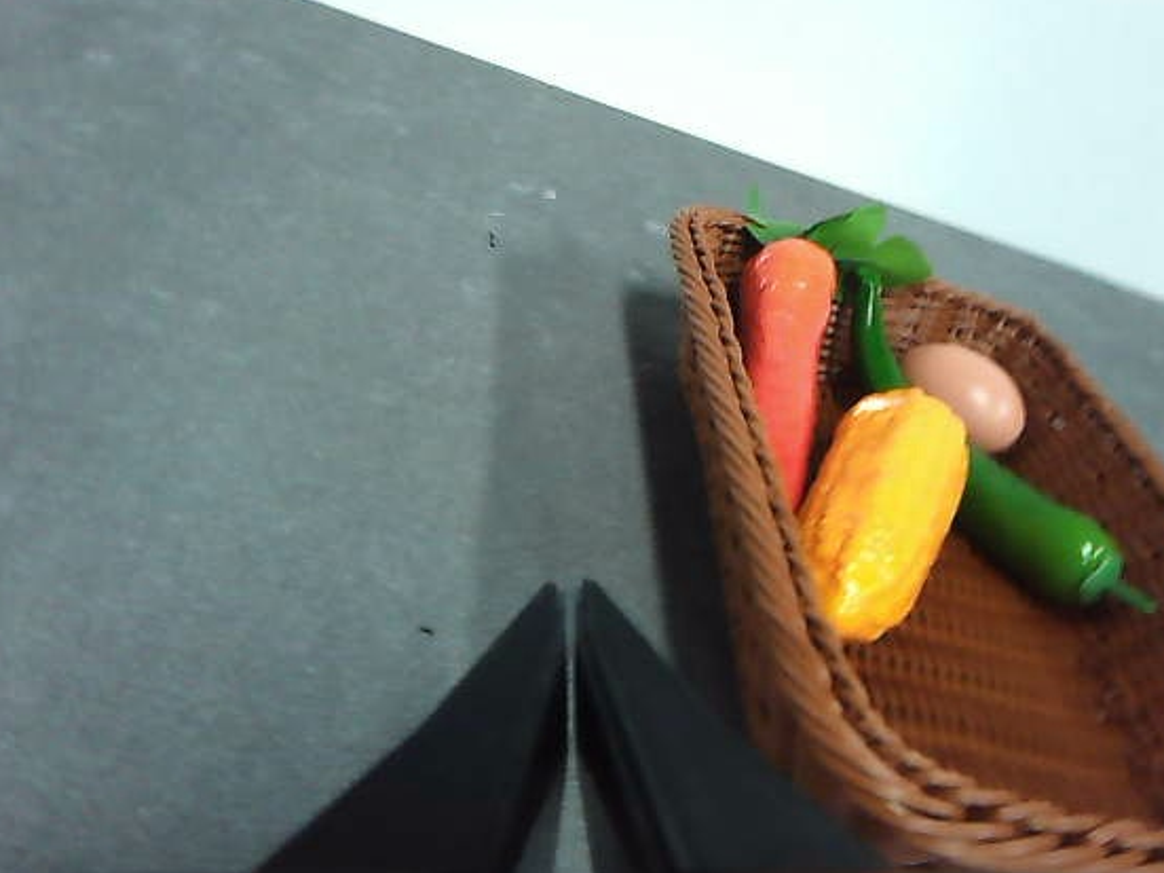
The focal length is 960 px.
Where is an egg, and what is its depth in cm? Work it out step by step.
Position in the image: (966, 394)
Edge pixels: (926, 344), (1019, 437)
Size in the image = sqrt((1019 - 926)^2 + (437 - 344)^2) = 132 px
True size ≈ 5.5 cm
Distance = focal length * true size / size in the image = 960 * 5.5 / 132 = 40.0 cm
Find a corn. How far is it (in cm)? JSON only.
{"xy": [884, 506], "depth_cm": 29.3}
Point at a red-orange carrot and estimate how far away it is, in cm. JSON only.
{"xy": [789, 345], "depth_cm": 37.0}
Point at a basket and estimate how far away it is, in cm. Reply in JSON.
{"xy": [767, 588], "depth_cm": 23.5}
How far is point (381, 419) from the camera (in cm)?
33.5
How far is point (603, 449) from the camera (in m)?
0.367
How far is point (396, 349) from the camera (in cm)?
37.3
